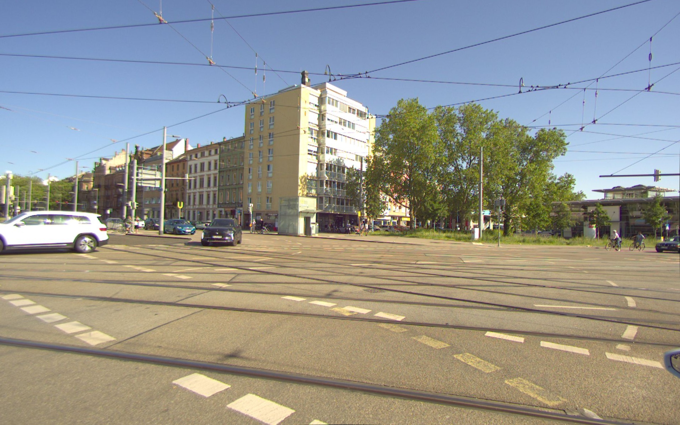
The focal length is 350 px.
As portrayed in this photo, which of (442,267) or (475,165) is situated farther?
(475,165)

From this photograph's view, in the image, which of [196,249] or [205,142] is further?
[205,142]

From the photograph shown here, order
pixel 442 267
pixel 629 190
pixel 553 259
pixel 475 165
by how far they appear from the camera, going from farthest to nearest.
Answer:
pixel 629 190 > pixel 475 165 > pixel 553 259 > pixel 442 267

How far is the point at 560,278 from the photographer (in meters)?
9.87

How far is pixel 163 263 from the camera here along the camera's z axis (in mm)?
10701

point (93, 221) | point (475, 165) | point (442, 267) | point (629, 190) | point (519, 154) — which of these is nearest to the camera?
point (442, 267)

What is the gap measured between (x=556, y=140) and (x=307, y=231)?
40647mm

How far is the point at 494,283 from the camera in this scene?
8.69 metres

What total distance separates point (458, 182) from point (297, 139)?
84.4ft

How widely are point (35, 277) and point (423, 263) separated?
35.7 feet

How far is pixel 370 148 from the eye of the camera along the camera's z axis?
188 feet

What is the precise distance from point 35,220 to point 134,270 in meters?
7.42

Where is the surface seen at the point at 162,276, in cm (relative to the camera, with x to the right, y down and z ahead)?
(-435, 142, 839)

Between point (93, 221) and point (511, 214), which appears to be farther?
point (511, 214)

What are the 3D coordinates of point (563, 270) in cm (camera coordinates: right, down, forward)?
(735, 177, 1162)

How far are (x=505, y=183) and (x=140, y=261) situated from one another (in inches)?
2348

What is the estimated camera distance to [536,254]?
1787cm

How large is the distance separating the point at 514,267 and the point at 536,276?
232 centimetres

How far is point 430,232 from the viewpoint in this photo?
4116cm

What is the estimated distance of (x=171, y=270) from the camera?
940cm

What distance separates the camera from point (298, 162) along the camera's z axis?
55.9 metres

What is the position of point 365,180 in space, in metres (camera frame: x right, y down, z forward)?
(3.70, -5.33, 55.53)

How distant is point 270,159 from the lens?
6021cm
